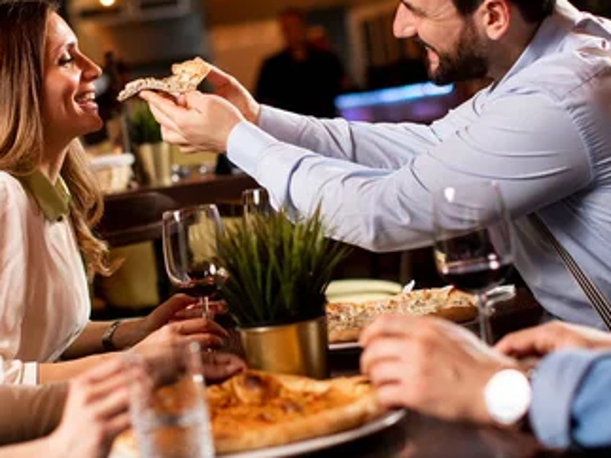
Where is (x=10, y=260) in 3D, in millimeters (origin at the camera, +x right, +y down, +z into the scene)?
(-591, 63, 2913)

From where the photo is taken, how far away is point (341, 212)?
3005mm

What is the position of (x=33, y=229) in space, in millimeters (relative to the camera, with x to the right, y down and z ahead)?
(-566, 2, 3023)

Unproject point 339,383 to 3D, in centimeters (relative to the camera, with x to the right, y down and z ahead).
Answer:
(5, 21, 203)

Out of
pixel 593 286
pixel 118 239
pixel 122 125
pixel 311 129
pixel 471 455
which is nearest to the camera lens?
pixel 471 455

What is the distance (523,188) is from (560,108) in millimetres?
168

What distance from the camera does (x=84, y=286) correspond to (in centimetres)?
326

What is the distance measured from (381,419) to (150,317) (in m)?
1.29

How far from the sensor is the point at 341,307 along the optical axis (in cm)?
298

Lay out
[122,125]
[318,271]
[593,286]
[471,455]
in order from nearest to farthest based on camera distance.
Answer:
1. [471,455]
2. [318,271]
3. [593,286]
4. [122,125]

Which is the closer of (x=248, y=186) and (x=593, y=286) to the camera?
(x=593, y=286)

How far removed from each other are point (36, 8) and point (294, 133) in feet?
2.45

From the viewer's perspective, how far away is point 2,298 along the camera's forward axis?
2.88 metres

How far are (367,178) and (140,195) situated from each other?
197cm

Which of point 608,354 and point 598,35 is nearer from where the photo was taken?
point 608,354

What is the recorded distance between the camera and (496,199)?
2019 mm

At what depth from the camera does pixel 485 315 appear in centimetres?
214

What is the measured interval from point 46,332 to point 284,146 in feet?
2.08

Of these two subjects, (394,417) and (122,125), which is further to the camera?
(122,125)

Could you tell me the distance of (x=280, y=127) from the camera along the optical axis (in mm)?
3648

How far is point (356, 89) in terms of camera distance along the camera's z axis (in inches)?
458

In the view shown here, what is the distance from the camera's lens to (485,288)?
209 cm

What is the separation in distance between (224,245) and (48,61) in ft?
4.08
